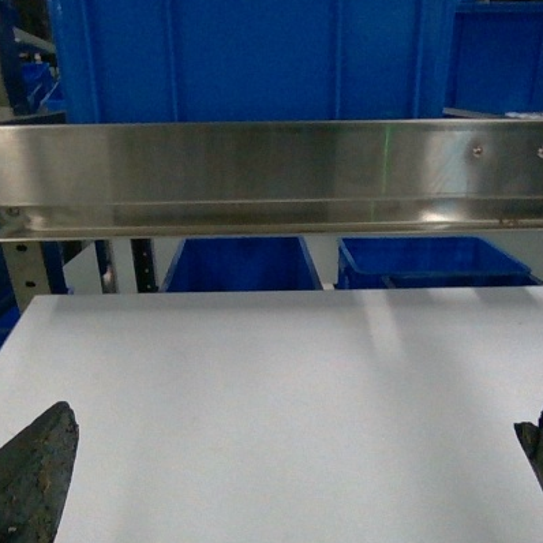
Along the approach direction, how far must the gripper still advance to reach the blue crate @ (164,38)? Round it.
Roughly 41 centimeters

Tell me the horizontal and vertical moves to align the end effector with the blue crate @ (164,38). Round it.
Left 8 centimeters and up 3 centimeters

